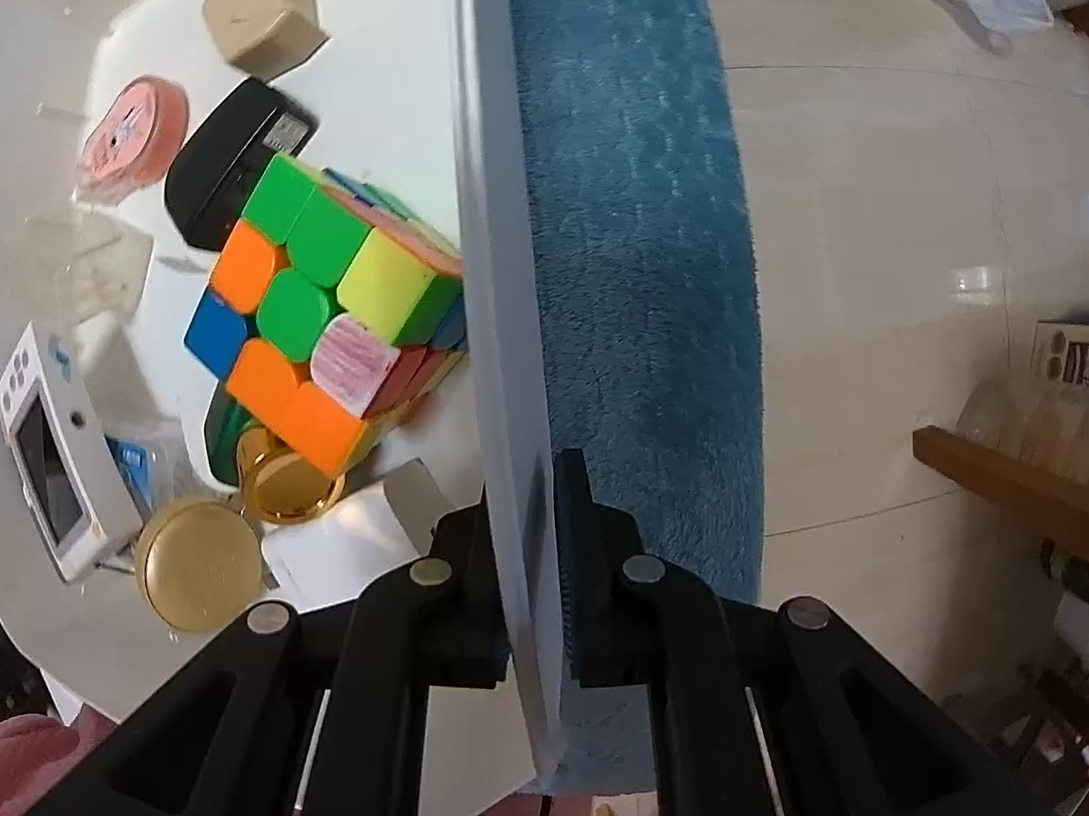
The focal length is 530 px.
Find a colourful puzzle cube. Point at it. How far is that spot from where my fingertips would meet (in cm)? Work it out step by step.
Where the fingertips would meet: at (540, 476), depth ≈ 12.9 cm
Colourful puzzle cube: at (396, 293), depth ≈ 10.4 cm
Ahead = object depth - fingertip depth = 10.4 - 12.9 = -2.5 cm
Right of the fingertips ≈ -2.9 cm
Down from the fingertips ≈ -4.4 cm
Distance = √(ahead² + right² + down²) = √((-2.5)² + (-2.9)² + (-4.4)²) = 5.8 cm
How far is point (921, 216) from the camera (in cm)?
73.6
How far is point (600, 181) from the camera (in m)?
0.152
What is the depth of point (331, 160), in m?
0.166
